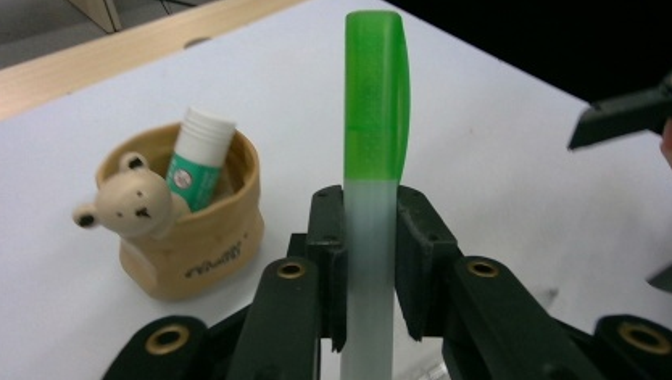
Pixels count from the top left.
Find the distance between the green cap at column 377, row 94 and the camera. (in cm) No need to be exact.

9 centimeters.

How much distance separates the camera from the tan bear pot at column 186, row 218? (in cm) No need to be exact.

16 centimeters.

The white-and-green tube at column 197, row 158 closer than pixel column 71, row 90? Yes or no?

Yes.

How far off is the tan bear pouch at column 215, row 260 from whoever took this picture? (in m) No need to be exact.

0.19 meters.

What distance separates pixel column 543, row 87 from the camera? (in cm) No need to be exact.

43 centimeters.

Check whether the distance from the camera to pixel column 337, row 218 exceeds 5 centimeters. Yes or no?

Yes.

